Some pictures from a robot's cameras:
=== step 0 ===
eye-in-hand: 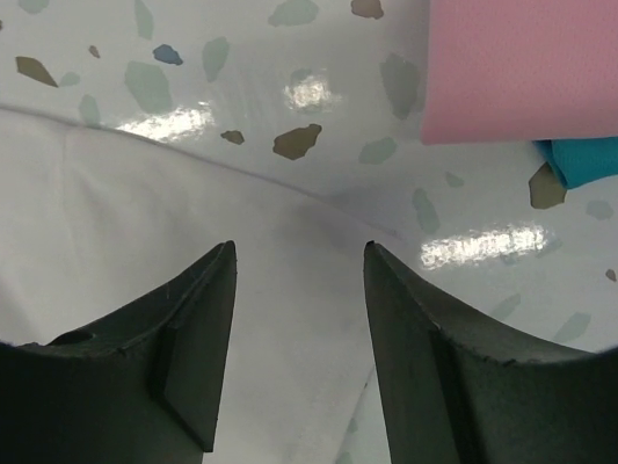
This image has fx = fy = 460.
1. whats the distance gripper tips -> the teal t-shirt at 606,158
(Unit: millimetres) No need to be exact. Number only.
102
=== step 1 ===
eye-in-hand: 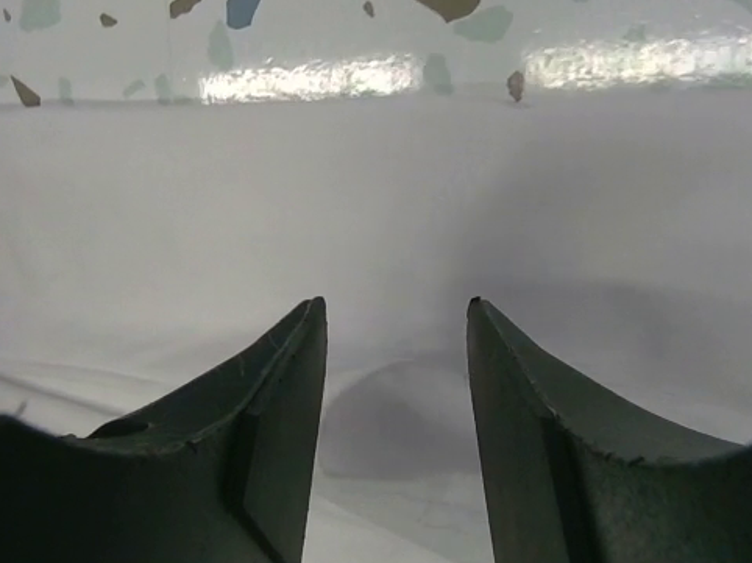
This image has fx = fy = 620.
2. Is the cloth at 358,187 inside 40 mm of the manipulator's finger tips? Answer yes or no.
No
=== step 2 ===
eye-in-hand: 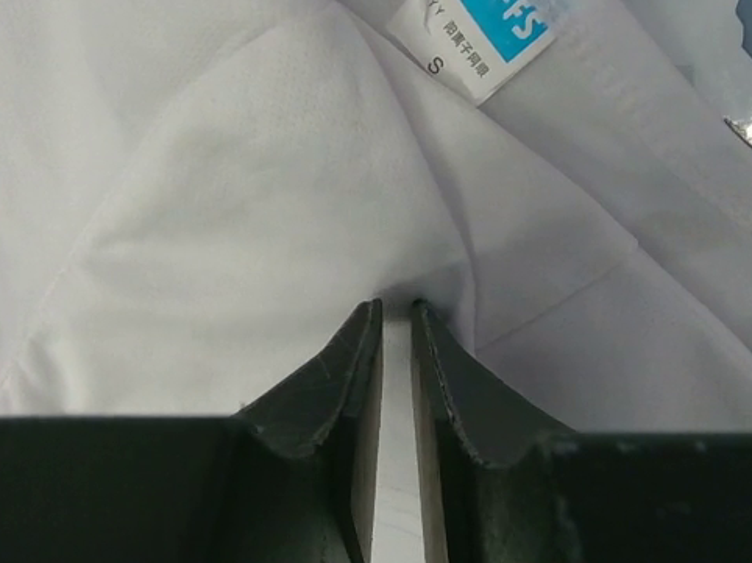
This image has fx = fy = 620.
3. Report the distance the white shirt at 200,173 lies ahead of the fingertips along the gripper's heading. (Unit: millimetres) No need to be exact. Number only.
27
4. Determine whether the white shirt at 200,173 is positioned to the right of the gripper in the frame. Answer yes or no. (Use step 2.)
No
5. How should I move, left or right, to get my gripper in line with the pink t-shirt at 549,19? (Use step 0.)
right
